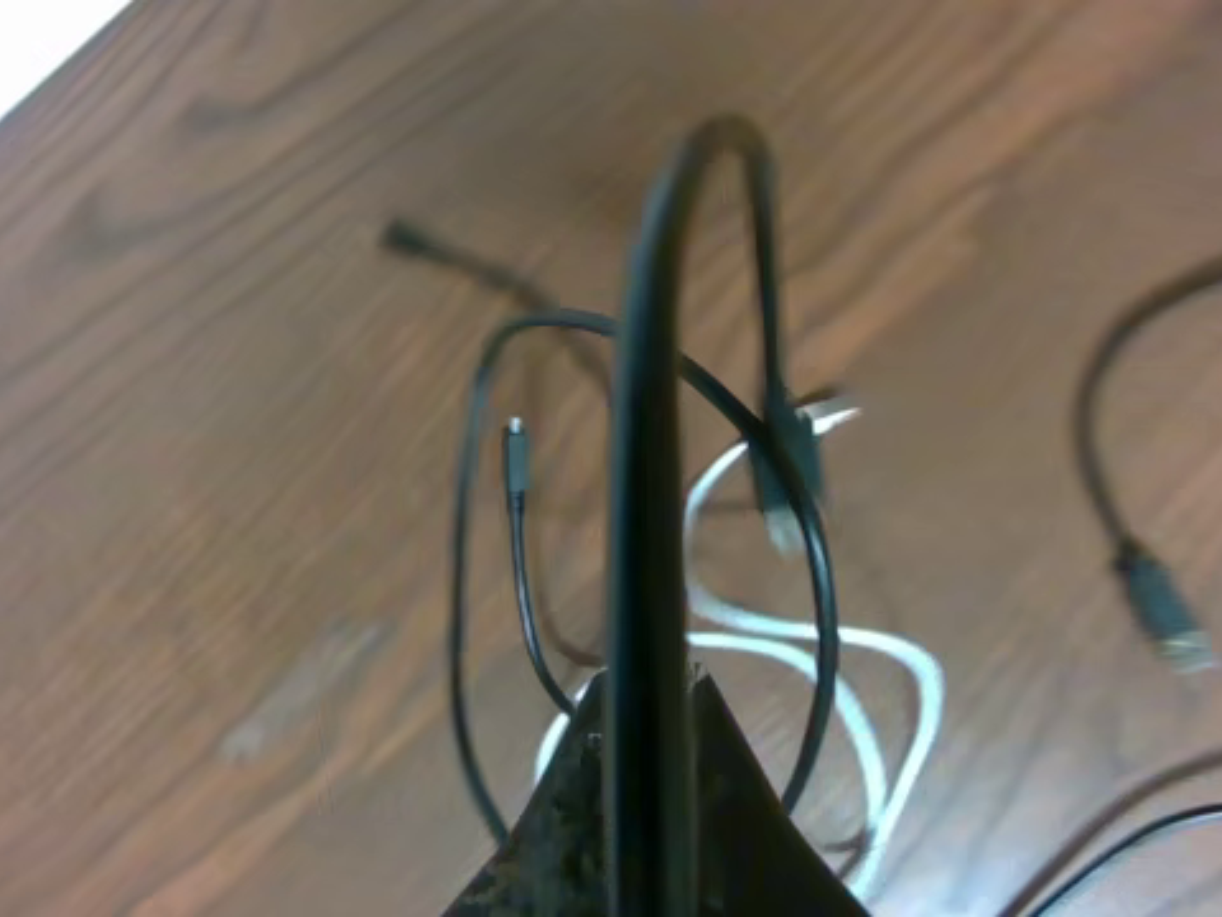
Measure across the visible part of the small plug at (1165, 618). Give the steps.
Actual size ≈ 5.1 cm
Endpoints: (1123, 544), (1195, 670)
Apparent size = √((1195 − 1123)² + (670 − 544)²) = 145 px
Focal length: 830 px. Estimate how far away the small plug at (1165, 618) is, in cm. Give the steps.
Distance = focal length × actual size / apparent size = 830 × 5.1 / 145 = 29.2 cm
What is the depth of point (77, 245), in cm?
37.7
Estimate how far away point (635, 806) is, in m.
0.068
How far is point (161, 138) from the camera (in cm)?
37.8
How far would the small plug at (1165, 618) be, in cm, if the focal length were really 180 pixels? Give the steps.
Distance = focal length × actual size / apparent size = 180 × 5.1 / 145 = 6.3 cm
